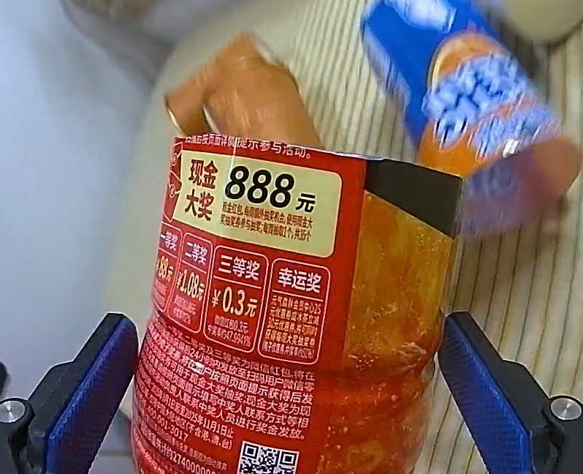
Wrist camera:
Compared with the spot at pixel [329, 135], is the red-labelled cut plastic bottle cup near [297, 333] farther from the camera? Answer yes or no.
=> No
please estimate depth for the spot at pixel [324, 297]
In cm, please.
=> About 8.3 centimeters
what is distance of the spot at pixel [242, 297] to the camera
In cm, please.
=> About 8.4 centimeters
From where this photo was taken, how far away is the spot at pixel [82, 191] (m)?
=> About 0.553 meters
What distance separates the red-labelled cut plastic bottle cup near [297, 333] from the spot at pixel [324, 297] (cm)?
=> About 0.8 centimeters
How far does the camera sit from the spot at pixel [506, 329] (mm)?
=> About 175 millimeters
